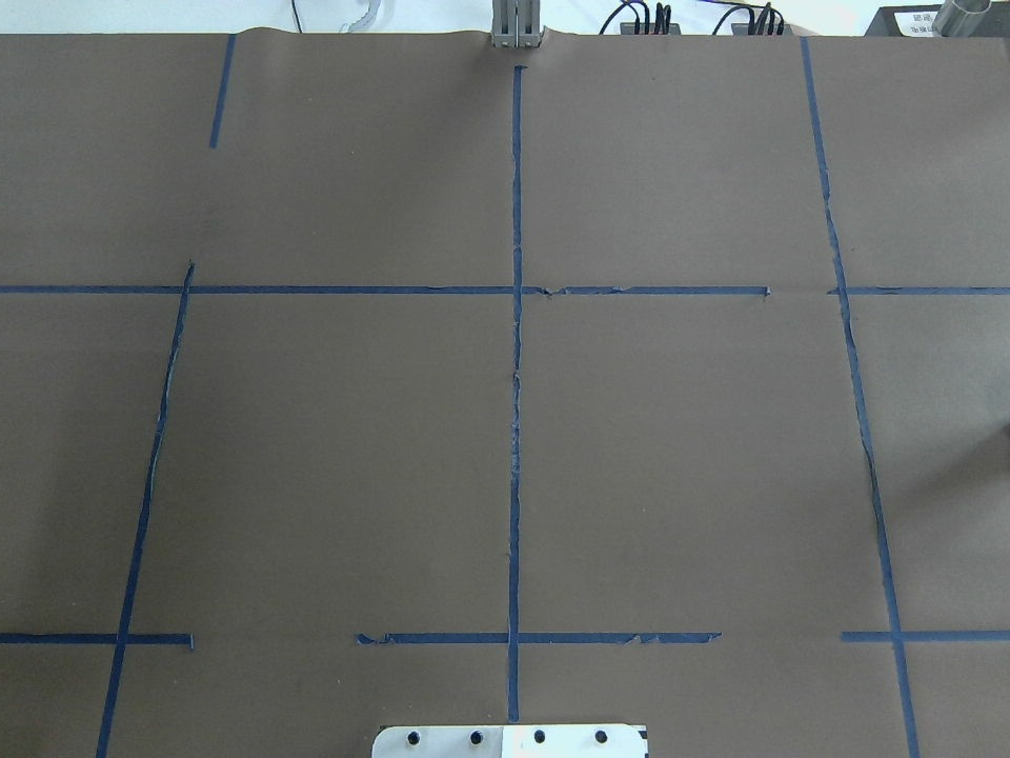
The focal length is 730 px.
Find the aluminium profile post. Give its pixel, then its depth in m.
(516, 23), 0.994 m
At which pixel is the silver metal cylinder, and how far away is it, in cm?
(956, 18), 107.6 cm
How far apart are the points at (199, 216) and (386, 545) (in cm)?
49.2
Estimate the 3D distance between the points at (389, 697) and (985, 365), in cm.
76.9
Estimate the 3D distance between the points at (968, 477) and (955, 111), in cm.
51.1
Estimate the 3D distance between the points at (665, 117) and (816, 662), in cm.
69.9
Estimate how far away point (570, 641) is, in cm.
75.6
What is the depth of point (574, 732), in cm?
71.1
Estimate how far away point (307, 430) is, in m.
0.829
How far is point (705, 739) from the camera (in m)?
0.723
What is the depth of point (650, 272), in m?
0.905
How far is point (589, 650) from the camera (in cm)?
75.1
